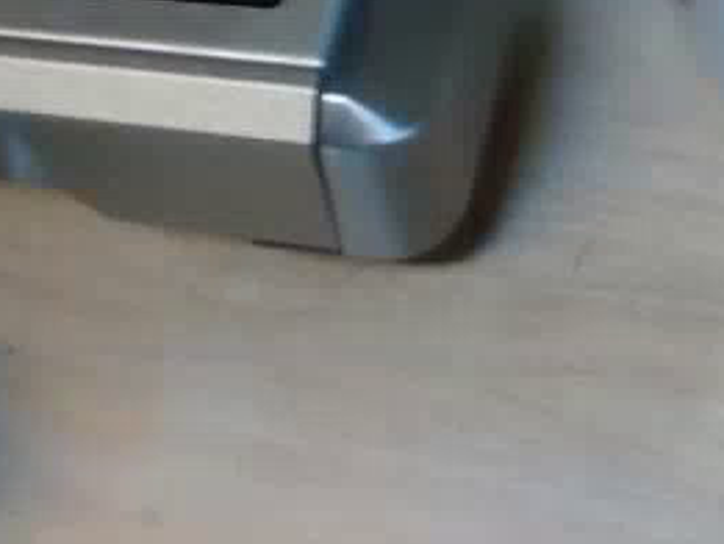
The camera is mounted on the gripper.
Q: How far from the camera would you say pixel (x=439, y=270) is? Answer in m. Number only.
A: 0.376
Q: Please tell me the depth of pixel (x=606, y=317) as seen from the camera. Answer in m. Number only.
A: 0.362
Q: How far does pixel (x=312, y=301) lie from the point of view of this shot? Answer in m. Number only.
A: 0.382
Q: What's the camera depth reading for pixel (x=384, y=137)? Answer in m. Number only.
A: 0.333
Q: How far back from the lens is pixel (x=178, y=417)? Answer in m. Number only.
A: 0.380
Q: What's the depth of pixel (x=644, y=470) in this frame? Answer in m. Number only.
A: 0.348
